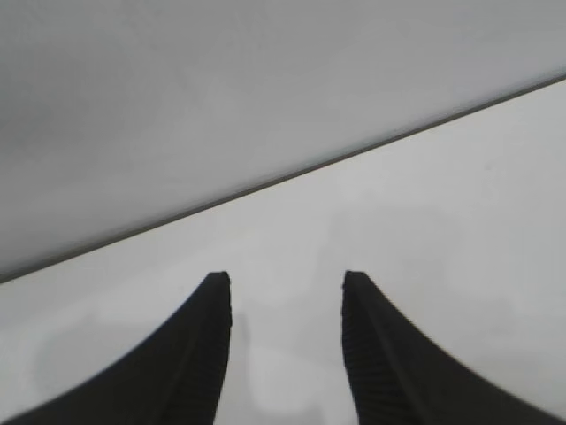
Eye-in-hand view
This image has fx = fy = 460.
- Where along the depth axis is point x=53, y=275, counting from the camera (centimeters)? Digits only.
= 28.2
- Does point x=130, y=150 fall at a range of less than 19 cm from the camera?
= no
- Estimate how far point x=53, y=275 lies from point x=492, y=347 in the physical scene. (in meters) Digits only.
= 0.282
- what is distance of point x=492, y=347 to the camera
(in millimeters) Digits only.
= 300
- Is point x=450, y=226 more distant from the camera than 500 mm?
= no
